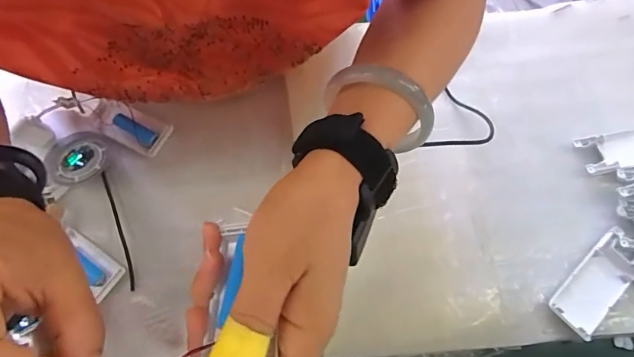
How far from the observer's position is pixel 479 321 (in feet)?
1.246

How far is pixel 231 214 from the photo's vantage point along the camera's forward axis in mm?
432

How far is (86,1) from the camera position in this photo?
0.769ft

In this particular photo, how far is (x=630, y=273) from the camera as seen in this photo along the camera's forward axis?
39.2 centimetres

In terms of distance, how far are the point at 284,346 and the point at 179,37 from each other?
18.1 cm

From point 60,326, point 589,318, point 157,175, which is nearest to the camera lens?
point 60,326

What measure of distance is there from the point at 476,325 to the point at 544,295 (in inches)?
2.75

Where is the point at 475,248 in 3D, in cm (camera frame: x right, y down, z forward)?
(14.7, 6.4, 40.7)

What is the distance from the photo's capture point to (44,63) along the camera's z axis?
261 mm

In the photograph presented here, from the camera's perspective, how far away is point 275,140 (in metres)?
0.460

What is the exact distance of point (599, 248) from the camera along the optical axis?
0.399 metres

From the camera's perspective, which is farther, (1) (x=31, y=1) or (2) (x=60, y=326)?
(1) (x=31, y=1)

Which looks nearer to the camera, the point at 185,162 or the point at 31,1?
the point at 31,1

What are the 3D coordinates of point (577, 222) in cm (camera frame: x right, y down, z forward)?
(25.0, 4.2, 41.5)

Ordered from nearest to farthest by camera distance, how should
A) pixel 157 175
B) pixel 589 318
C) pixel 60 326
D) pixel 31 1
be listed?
1. pixel 60 326
2. pixel 31 1
3. pixel 589 318
4. pixel 157 175

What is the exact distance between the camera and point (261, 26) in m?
0.266

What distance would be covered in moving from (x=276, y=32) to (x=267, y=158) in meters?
0.199

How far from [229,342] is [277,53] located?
6.88 inches

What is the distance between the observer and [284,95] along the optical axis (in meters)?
0.472

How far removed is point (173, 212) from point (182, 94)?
0.577 ft

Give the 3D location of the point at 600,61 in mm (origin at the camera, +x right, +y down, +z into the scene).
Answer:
(321, -132, 479)

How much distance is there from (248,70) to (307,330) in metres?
0.175

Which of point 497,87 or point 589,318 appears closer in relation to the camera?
point 589,318
